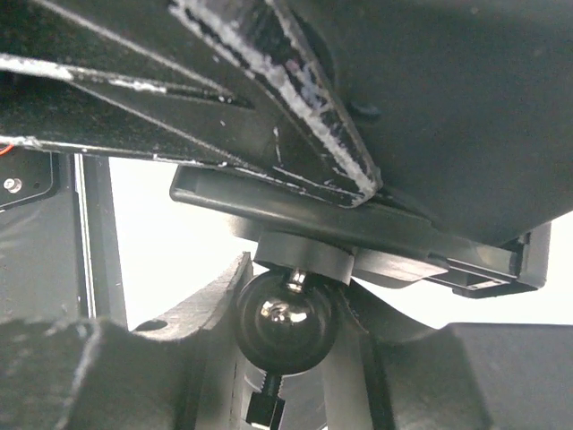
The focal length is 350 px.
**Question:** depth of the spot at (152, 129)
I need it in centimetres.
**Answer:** 7.1 cm

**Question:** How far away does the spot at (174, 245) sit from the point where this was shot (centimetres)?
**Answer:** 29.3 cm

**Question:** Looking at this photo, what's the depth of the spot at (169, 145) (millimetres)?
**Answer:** 73 mm

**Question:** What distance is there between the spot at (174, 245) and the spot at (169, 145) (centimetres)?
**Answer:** 23.4 cm

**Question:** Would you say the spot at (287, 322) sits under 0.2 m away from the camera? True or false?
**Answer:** True

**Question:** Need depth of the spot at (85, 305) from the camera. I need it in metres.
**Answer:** 0.285 m

